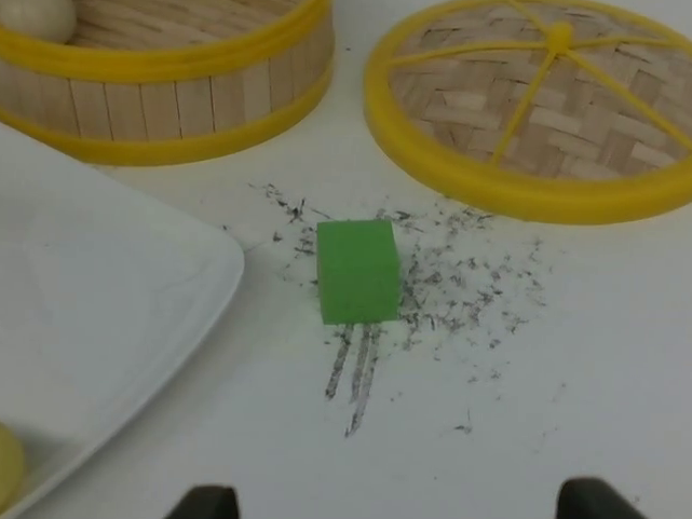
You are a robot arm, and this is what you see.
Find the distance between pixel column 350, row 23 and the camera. 0.663 metres.
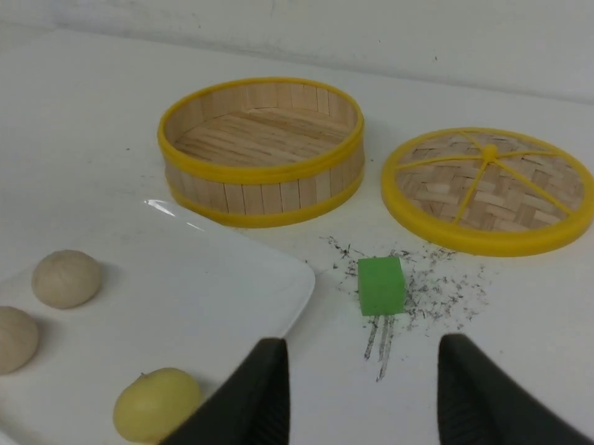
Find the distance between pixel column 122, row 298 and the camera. 0.487 metres.
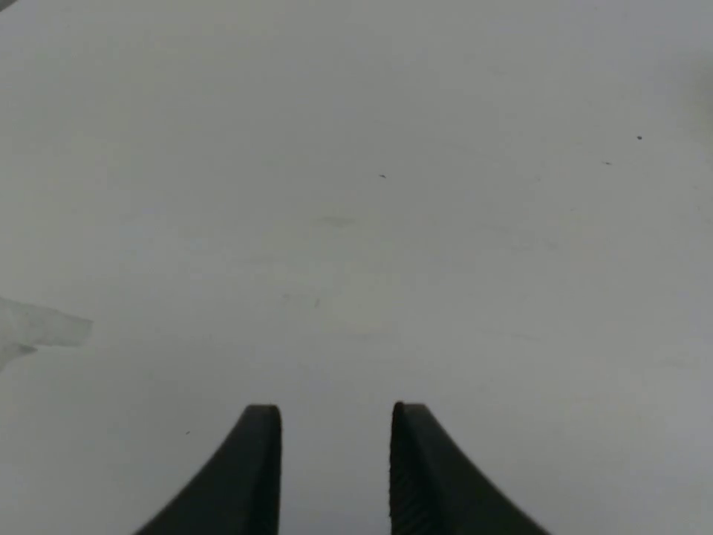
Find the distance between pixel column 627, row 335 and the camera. 0.307 metres.
